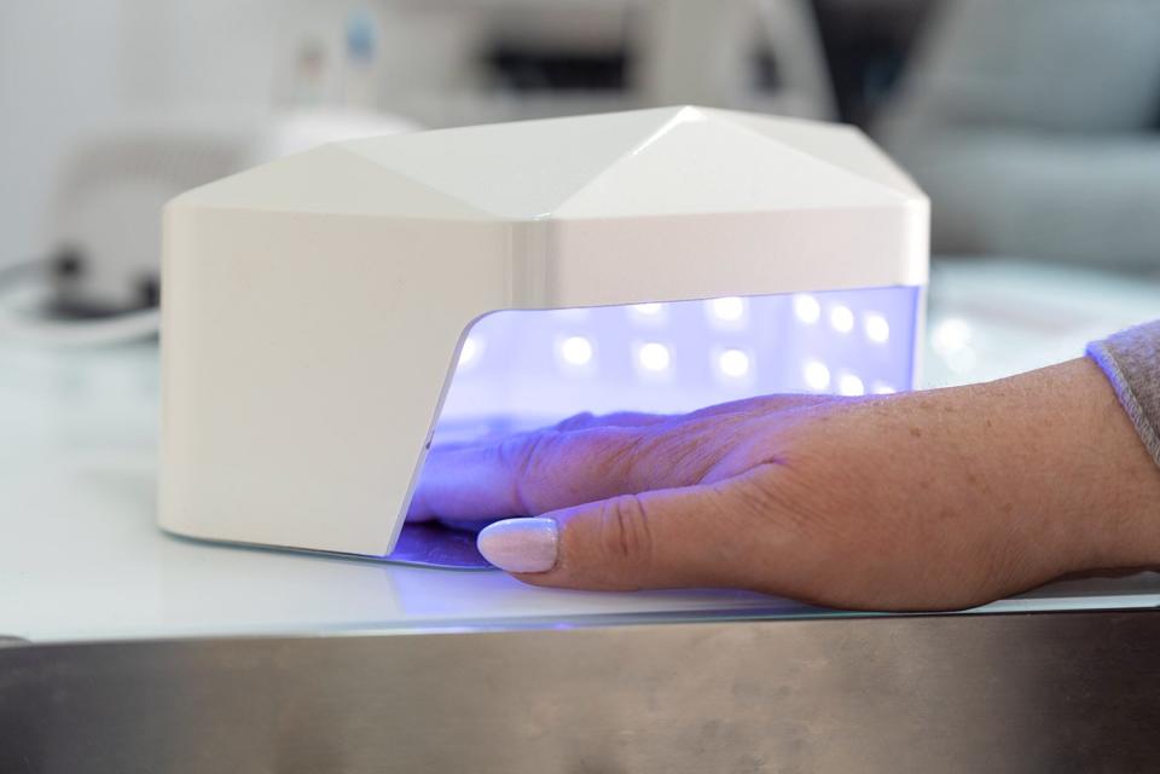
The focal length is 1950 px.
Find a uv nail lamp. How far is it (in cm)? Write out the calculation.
Location: (510, 301)
Edge pixels: (166, 380), (927, 204)
Size in the image = √((927 − 166)² + (380 − 204)²) = 781 px
Real size ≈ 20.0 cm
Depth = focal length × real size / size in the image = 1950 × 20.0 / 781 = 49.9 cm
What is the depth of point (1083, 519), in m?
0.47
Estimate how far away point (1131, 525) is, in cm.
46.9
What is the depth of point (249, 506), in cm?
50.7
